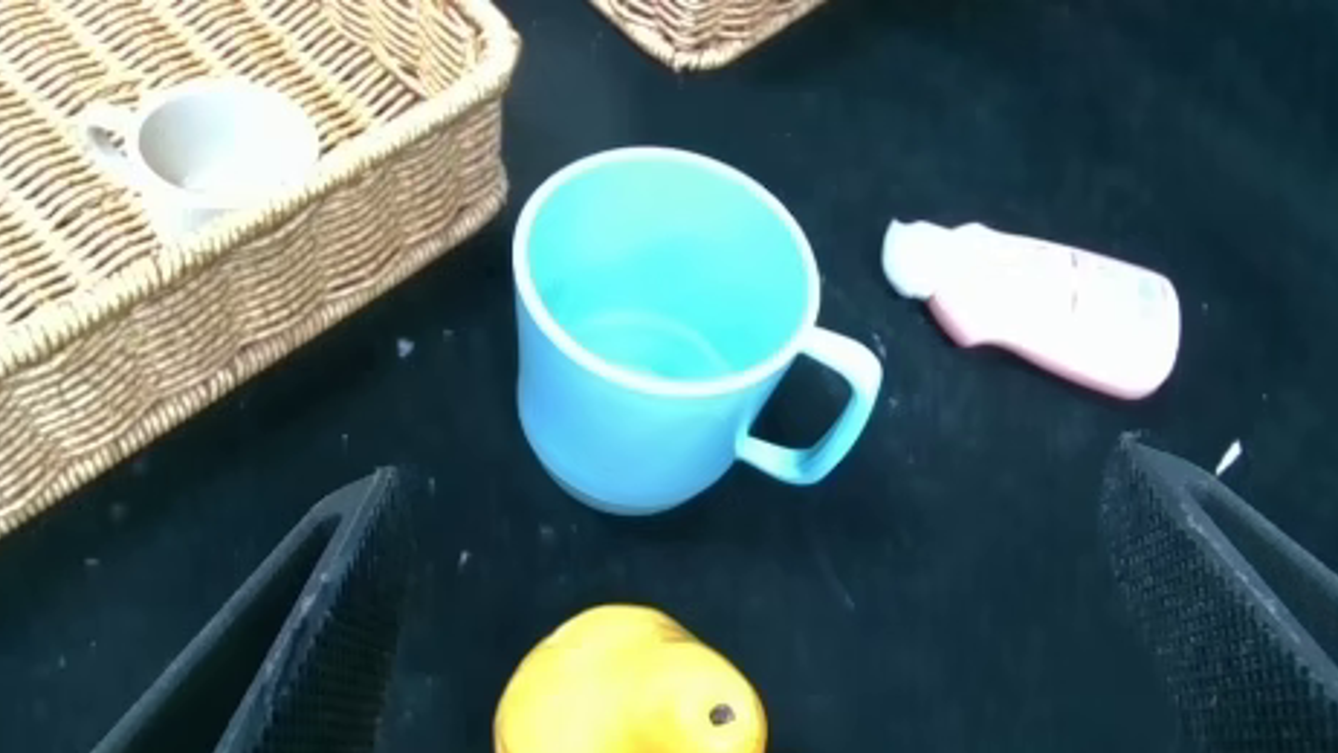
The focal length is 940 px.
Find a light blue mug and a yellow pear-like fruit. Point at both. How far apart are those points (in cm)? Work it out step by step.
Light blue mug: at (661, 259), depth ≈ 28.9 cm
Yellow pear-like fruit: at (629, 725), depth ≈ 22.1 cm
Offset across the image ≈ 12.9 cm
Depth offset = 28.9 - 22.1 = 6.8 cm
Distance = √(offset across the image² + depth offset²) = √(12.9² + 6.8²) = 14.6 cm
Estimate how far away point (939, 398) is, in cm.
36.0
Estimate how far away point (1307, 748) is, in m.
0.08
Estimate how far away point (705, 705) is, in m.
0.21
